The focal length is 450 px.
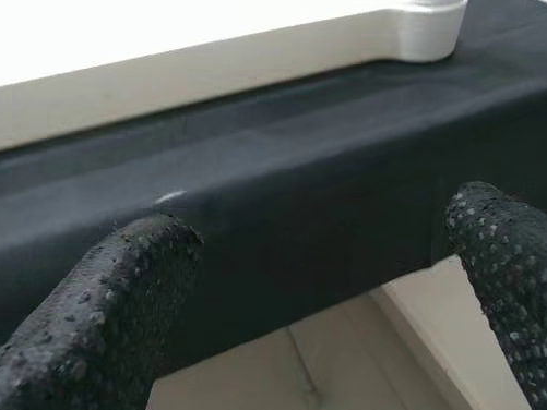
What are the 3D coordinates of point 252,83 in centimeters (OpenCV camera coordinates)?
(-1.2, -7.1, 25.6)

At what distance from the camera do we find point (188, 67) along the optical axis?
0.232m

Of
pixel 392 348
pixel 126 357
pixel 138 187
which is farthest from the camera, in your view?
pixel 392 348

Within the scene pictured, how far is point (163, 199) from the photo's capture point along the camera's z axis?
195mm

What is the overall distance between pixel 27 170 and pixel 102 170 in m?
0.037

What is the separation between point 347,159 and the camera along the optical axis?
0.214 metres

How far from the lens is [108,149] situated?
0.224m

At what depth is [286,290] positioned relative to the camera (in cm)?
22.3

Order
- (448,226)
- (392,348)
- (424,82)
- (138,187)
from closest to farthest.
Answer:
(448,226), (138,187), (424,82), (392,348)

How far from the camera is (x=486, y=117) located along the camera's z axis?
0.758 feet

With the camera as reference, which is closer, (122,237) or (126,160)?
(122,237)

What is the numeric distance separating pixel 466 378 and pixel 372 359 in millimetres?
169

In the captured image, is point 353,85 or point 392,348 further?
point 392,348

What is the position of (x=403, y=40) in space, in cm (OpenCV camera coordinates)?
(7.9, -10.0, 26.3)

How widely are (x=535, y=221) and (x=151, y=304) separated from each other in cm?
6.9

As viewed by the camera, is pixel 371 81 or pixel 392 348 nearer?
pixel 371 81

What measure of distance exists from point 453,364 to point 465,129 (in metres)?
0.666

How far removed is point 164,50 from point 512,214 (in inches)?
7.63

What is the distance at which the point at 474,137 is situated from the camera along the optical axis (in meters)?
0.231

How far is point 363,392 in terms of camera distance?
31.92 inches

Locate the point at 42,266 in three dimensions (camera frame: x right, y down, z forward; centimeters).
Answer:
(-9.5, 2.5, 18.7)

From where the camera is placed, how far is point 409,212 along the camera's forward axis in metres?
0.233

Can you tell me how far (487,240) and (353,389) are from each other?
0.812m
